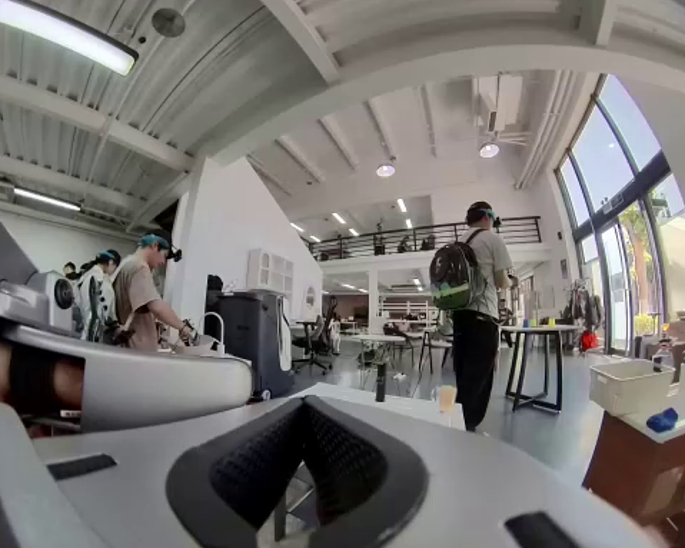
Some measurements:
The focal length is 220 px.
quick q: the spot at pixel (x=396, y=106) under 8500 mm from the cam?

yes

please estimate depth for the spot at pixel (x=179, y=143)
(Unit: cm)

roughly 174.5 cm

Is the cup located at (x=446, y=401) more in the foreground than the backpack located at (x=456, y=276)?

yes

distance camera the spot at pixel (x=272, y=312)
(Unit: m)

roughly 1.928 m

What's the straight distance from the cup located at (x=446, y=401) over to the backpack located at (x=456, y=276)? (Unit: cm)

roughly 76.0 cm

